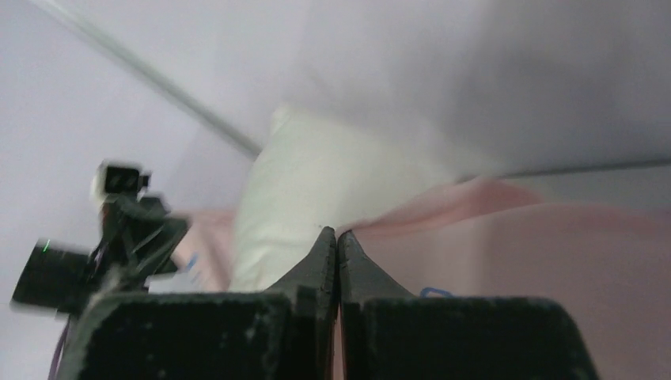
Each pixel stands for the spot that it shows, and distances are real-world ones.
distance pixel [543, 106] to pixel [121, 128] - 0.93 metres.
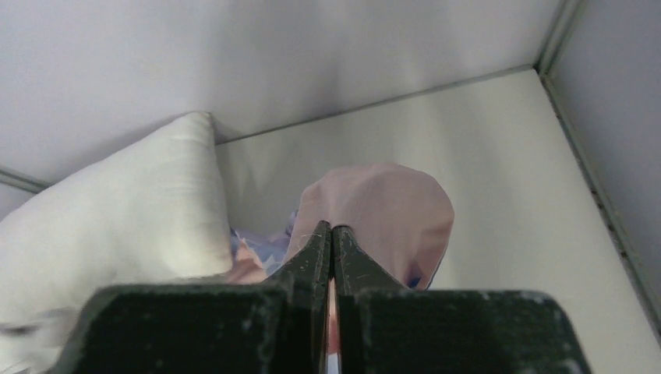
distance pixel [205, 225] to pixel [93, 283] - 0.20 metres.
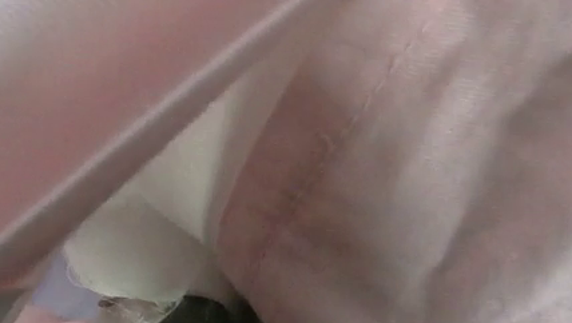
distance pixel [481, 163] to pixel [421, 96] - 0.03 metres.
